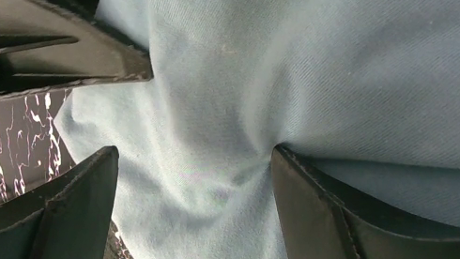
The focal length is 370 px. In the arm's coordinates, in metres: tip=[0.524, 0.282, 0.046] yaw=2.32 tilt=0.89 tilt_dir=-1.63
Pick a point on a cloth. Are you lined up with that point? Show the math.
Cloth: at (288, 16)
Spot straight below the gripper: (196, 151)
Offset right in the image ≈ 0.034 m
Offset up in the image ≈ 0.054 m
Image right, in the arm's axes = (cos(yaw), sin(yaw)) = (cos(2.32), sin(2.32)) = (-0.681, 0.732)
Image up, in the arm's axes = (-sin(yaw), cos(yaw)) = (-0.732, -0.681)
Move = offset right × image right + offset up × image up = 0.034 × (-0.681, 0.732) + 0.054 × (-0.732, -0.681) = (-0.063, -0.012) m
Goal = tip + move = (0.524, 0.282) + (-0.063, -0.012) = (0.461, 0.270) m
Distance to move = √((-0.063)² + (-0.012)²) = 0.064 m
Lined up (within 0.02 m)? 0.064 ≥ 0.02, so no
